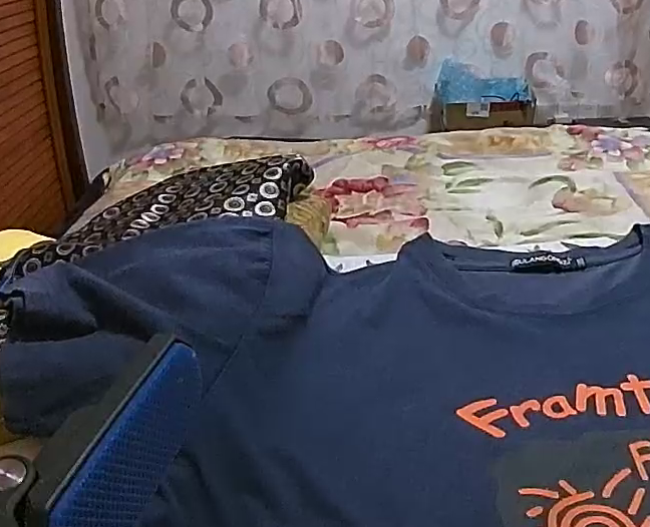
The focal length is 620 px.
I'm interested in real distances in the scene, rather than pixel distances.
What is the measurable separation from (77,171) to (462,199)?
858 millimetres

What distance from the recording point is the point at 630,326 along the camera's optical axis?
0.37 m

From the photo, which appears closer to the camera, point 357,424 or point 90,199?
point 357,424

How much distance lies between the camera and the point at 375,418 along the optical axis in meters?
0.33

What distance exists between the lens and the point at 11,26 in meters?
1.03

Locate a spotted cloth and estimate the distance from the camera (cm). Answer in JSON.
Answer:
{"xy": [193, 191], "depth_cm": 48.5}

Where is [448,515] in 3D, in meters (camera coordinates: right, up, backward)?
(0.052, -0.120, -0.271)

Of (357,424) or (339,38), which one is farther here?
(339,38)

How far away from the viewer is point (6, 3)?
3.283ft

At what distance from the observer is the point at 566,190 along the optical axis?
3.876 feet

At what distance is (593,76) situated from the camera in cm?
197.2

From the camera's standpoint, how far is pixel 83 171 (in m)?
1.37

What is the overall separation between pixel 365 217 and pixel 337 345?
0.79 m

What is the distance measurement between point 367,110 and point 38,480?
212.6 cm

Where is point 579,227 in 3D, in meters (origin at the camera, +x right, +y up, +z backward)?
(0.454, 0.058, -1.051)

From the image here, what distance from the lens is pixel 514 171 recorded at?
4.223ft

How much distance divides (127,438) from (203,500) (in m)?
0.22

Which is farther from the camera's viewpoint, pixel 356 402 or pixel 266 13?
pixel 266 13
